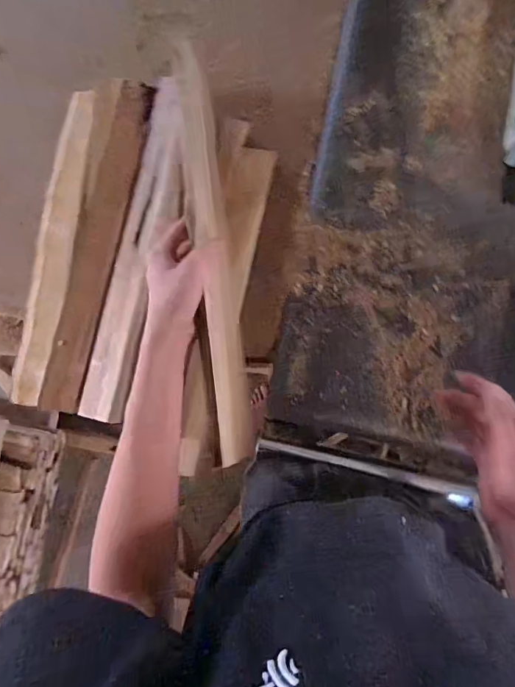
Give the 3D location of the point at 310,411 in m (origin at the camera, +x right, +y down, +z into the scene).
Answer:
(0.075, 0.096, 0.588)

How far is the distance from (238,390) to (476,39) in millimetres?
619

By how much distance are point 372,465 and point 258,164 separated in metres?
0.47

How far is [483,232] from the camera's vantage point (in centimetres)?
58.4

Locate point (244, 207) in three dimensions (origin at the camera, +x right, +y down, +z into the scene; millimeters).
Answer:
(-19, -201, 617)

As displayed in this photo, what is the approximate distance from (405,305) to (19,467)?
3.411ft

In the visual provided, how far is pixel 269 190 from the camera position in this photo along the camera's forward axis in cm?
62.2

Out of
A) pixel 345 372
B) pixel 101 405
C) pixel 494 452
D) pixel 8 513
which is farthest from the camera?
pixel 8 513

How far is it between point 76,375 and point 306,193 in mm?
409

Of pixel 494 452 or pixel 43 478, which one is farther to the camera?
pixel 43 478

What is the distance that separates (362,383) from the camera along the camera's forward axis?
1.907 feet

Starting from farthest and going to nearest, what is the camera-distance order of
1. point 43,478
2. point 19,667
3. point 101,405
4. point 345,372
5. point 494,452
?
point 43,478 > point 345,372 > point 101,405 > point 494,452 > point 19,667

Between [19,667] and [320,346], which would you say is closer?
[19,667]

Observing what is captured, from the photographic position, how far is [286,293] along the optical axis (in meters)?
0.60

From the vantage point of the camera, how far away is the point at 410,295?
58.9 centimetres

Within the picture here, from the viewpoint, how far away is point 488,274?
581 millimetres

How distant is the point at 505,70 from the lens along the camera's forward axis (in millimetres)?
598

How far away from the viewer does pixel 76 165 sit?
612mm

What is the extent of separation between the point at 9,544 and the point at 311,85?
1235mm

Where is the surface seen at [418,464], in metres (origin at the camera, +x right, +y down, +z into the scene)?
(0.216, 0.162, 0.557)

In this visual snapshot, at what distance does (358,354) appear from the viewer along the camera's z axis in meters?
0.58

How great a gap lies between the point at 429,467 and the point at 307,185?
43.1 centimetres

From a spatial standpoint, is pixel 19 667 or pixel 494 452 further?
pixel 494 452
